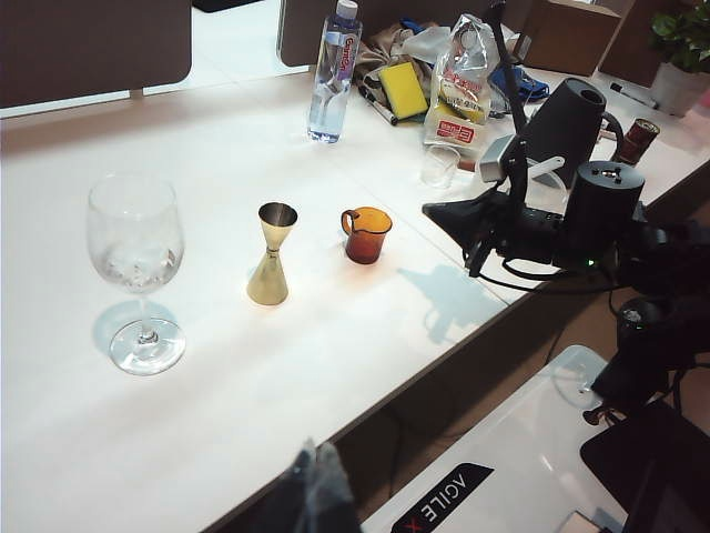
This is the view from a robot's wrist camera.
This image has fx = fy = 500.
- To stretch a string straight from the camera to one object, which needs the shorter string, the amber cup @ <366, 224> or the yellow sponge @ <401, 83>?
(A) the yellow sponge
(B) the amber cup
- B
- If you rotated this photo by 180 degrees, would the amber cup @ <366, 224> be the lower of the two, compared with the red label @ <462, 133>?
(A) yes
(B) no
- B
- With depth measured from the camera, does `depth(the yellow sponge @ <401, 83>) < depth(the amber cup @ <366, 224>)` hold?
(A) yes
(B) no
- B
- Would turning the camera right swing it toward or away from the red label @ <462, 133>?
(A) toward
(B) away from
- A
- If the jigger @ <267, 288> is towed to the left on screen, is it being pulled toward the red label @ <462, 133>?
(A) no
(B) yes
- A
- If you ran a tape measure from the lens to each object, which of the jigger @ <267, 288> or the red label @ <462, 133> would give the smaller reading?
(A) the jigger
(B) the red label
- A
